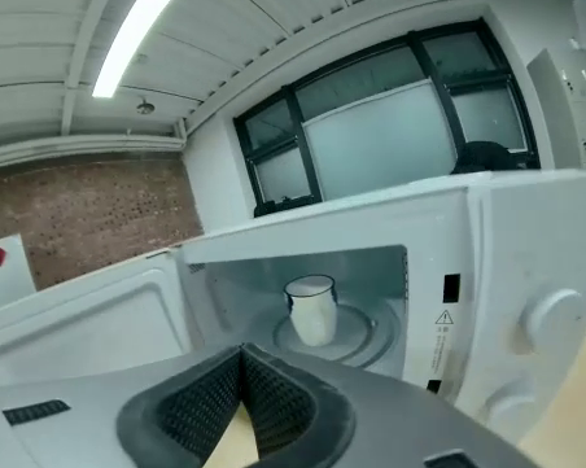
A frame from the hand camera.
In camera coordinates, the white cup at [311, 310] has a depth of 28 cm.
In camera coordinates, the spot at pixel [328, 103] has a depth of 240 cm.
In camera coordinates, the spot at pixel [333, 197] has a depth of 263 cm.
